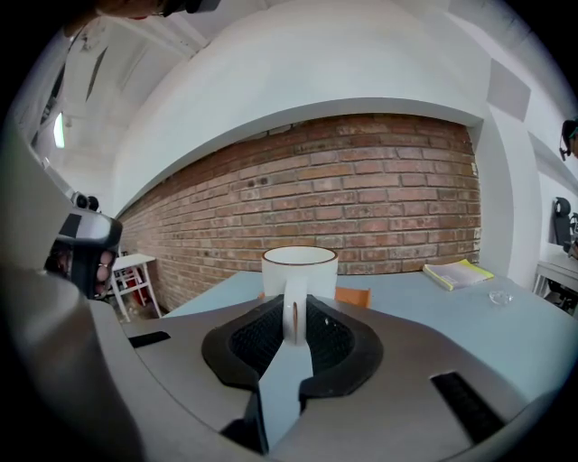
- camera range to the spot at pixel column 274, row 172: 578 mm
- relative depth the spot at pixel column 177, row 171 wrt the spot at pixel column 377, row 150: 356 mm
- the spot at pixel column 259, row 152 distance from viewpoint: 588 mm
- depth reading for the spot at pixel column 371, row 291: 381 mm
